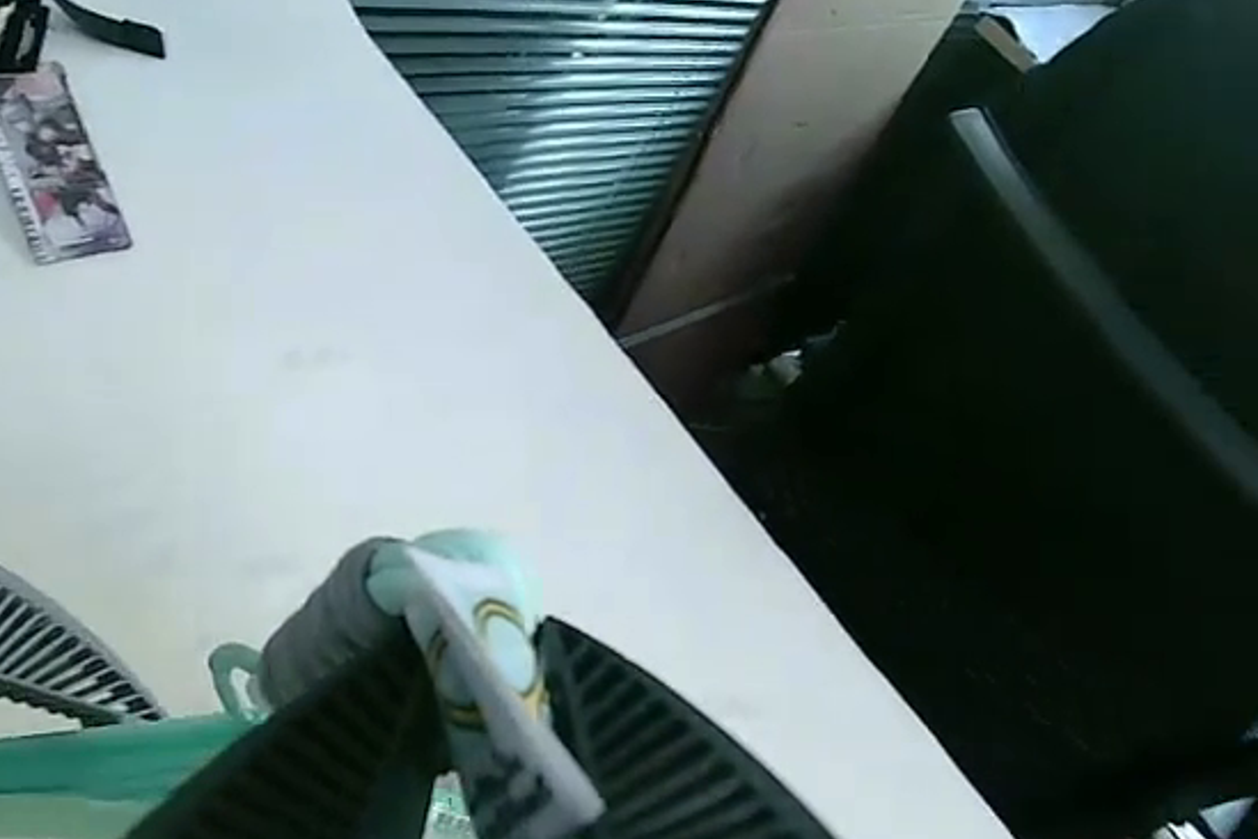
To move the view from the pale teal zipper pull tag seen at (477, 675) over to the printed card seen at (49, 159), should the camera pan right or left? left
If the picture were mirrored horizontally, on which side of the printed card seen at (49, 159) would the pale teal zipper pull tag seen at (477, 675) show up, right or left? left
